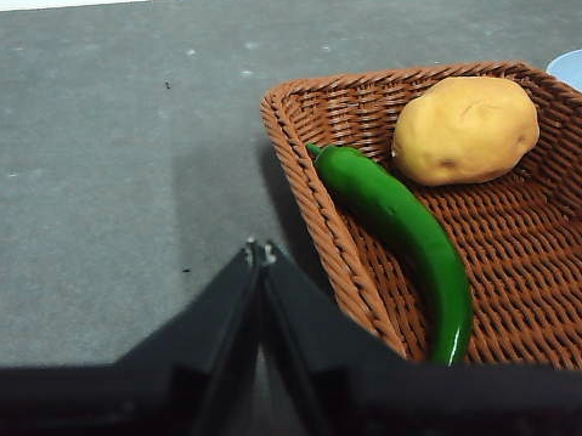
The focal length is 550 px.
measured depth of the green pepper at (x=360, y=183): 30.2 cm
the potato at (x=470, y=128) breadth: 8.3 cm
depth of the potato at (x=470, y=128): 30.7 cm
